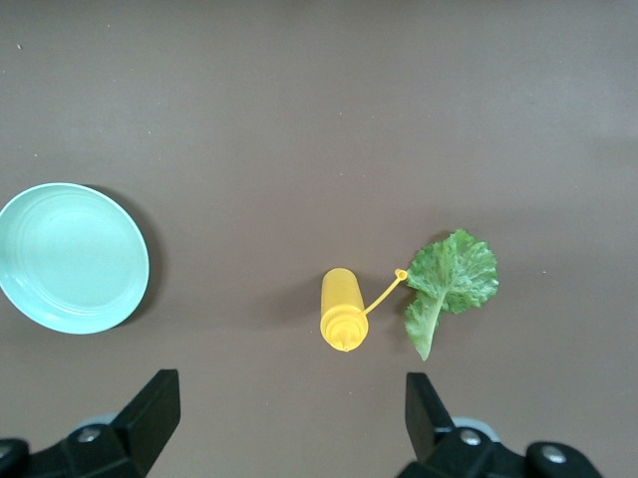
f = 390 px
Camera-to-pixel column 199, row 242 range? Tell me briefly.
Roughly 20.0 inches.
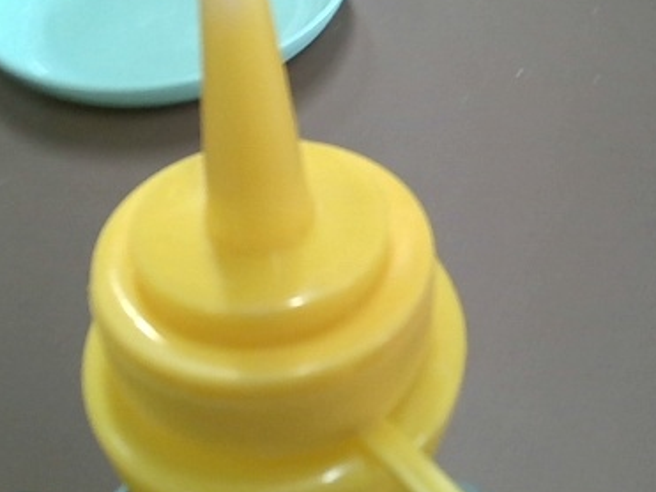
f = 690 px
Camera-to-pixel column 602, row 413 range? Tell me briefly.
Roughly 9.0 inches.
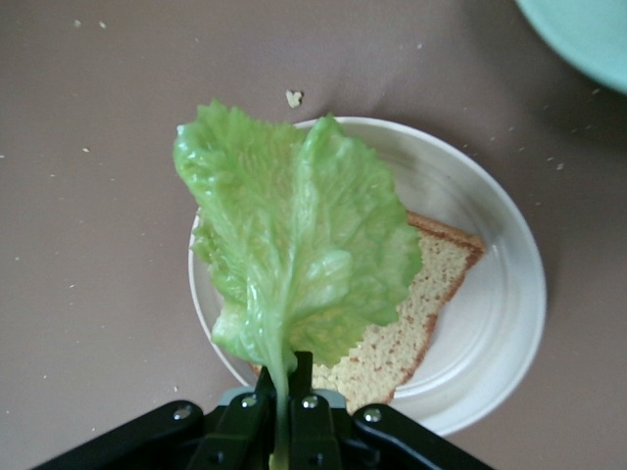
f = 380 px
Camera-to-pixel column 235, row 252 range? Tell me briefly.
Roughly 5.7 inches.
